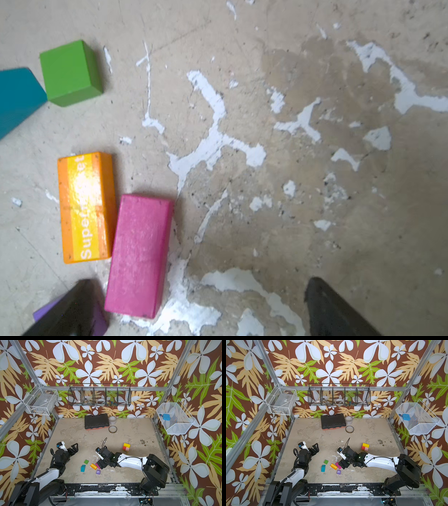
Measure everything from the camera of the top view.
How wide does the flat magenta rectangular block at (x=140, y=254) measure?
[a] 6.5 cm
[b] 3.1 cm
b
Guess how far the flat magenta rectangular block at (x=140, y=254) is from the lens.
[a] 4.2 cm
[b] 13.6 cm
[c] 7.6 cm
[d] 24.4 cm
b
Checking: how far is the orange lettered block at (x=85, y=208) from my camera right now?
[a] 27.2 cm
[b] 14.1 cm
b
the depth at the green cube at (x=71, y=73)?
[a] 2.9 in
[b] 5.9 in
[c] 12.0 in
b
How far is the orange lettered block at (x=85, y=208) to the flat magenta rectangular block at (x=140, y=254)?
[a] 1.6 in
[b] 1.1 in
a
